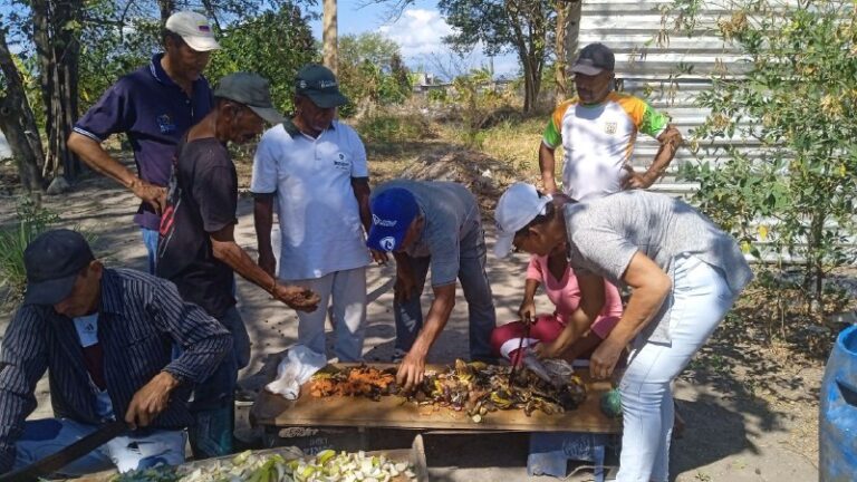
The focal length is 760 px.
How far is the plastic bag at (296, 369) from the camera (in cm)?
393.5
